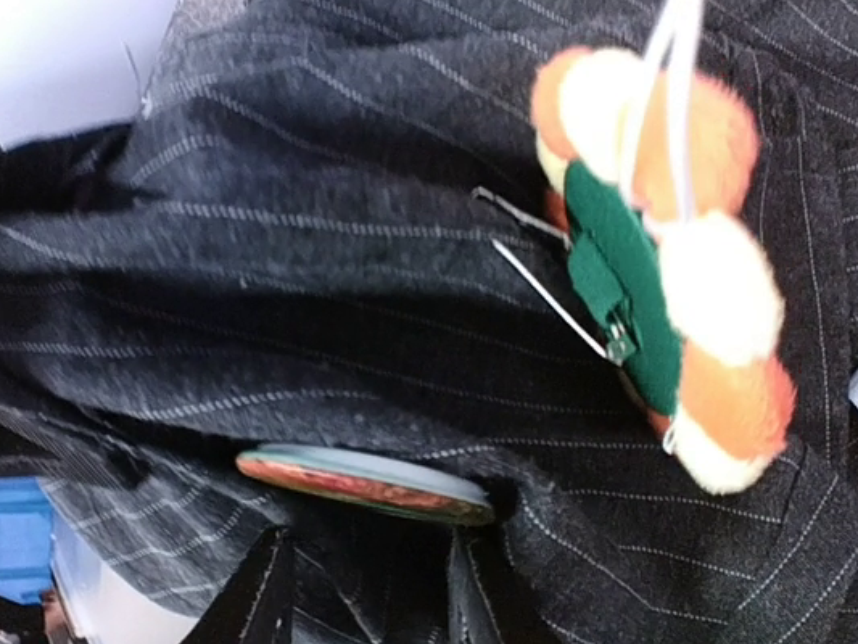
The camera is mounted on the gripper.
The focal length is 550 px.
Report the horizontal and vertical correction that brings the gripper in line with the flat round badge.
Just 0.1 inches to the left and 0.9 inches up.
